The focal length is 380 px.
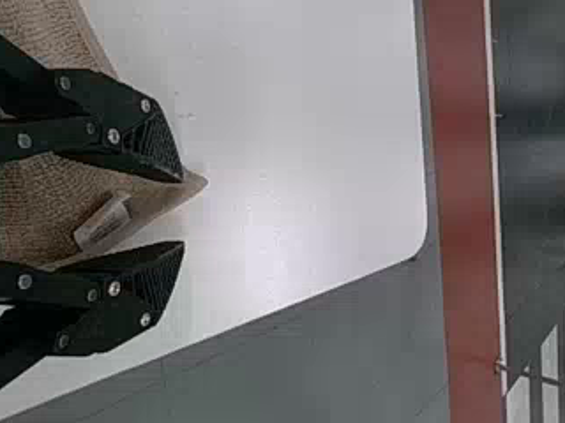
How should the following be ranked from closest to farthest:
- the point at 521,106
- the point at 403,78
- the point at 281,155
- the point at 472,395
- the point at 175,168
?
the point at 175,168 < the point at 281,155 < the point at 403,78 < the point at 472,395 < the point at 521,106

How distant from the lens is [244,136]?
0.26m

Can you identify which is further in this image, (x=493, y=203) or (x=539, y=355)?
(x=539, y=355)

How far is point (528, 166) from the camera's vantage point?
10.269 feet

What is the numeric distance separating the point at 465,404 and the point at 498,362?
0.56 meters

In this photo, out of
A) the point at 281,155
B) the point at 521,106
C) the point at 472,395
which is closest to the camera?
the point at 281,155

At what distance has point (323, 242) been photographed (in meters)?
0.31

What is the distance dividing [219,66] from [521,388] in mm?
3882

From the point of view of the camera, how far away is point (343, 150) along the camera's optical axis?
32.7 cm

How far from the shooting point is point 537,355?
3386 mm

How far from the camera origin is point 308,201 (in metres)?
0.30

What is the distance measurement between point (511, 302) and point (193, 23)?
3.34 m

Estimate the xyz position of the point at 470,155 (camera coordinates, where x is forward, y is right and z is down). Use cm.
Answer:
(234.8, 120.1, -35.6)

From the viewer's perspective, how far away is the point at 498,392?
2748 millimetres

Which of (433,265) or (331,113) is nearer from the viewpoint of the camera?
(331,113)

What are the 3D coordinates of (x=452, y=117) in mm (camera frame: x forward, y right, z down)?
(2178, 1007, -559)

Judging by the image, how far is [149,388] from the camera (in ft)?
3.43

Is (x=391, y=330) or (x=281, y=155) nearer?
(x=281, y=155)

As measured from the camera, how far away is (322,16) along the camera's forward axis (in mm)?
311

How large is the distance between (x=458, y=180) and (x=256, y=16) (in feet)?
7.37

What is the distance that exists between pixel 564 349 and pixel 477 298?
8.895ft

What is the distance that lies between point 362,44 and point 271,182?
0.17 meters

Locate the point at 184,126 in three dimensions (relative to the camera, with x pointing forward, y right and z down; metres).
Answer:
(0.236, -0.058, -0.052)
